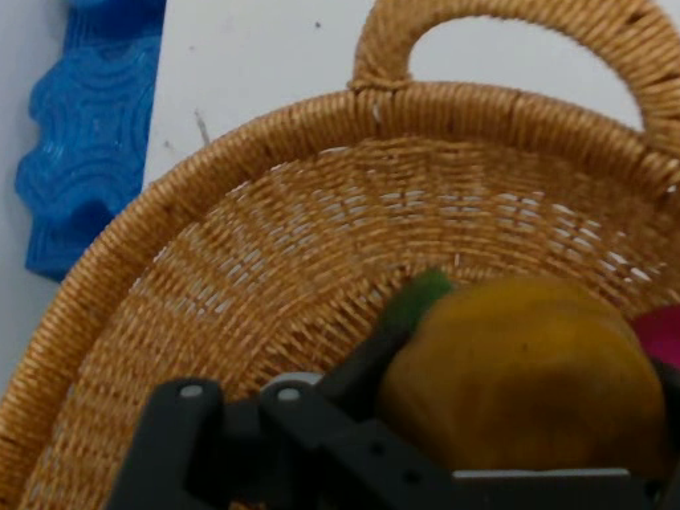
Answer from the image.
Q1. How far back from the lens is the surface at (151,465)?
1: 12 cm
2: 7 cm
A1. 1

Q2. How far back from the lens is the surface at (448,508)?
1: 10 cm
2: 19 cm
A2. 1

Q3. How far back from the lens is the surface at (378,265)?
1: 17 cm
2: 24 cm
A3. 2

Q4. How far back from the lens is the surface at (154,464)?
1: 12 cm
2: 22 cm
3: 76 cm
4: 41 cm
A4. 1

